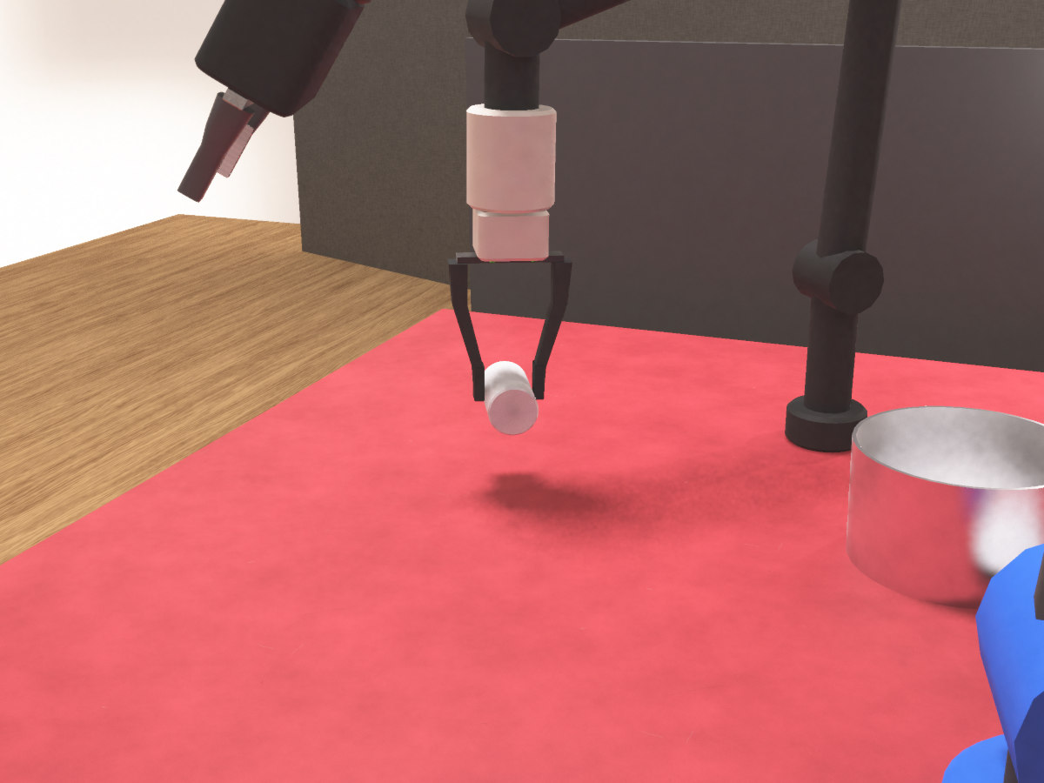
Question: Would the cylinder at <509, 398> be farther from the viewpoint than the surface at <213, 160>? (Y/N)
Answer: Y.

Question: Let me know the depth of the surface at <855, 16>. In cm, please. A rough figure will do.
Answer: 108

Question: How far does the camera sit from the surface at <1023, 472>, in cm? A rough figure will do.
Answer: 100

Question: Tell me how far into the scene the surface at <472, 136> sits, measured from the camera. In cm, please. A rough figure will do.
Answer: 99

